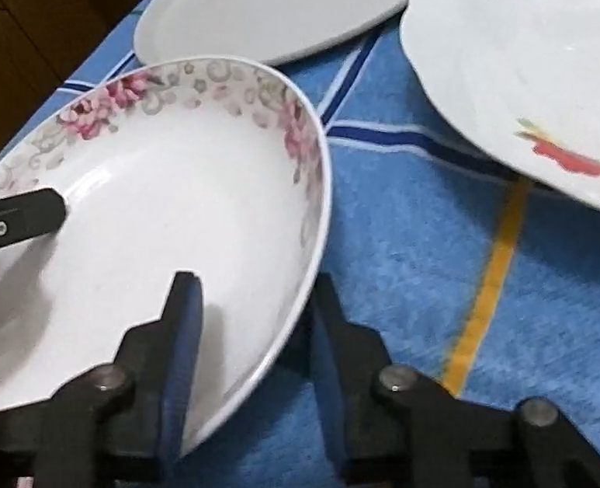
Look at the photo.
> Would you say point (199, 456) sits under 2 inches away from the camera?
no
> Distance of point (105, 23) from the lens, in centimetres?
approx. 57.6 centimetres
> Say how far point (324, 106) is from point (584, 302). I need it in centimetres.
approx. 11.9 centimetres
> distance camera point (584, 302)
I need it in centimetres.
approx. 10.4 centimetres
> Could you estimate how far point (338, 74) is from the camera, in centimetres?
approx. 18.5 centimetres
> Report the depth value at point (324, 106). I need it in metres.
approx. 0.178 metres
